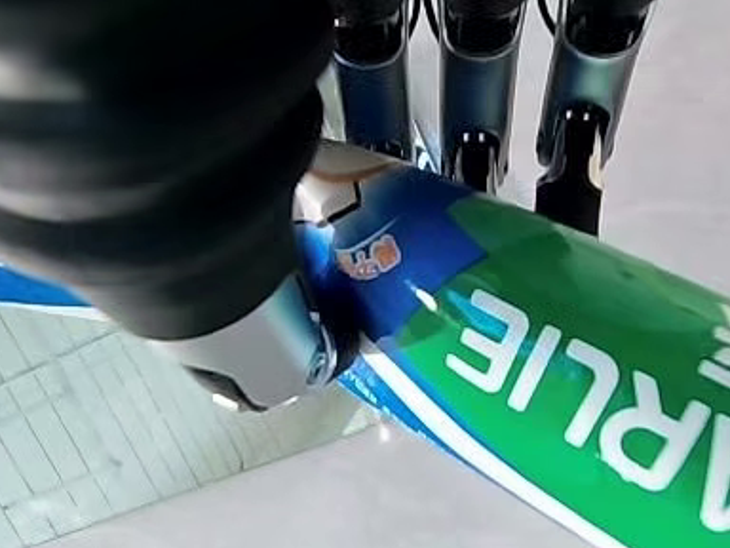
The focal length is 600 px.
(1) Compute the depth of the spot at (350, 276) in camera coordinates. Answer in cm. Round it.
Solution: I'd estimate 11 cm.
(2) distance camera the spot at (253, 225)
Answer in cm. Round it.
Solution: 7 cm from the camera.
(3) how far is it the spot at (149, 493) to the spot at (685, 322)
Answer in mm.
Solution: Somewhere around 470 mm.
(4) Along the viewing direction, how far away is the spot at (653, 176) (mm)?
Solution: The depth is 348 mm.
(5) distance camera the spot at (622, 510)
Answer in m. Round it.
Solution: Around 0.08 m.
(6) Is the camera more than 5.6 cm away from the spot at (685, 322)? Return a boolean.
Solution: true
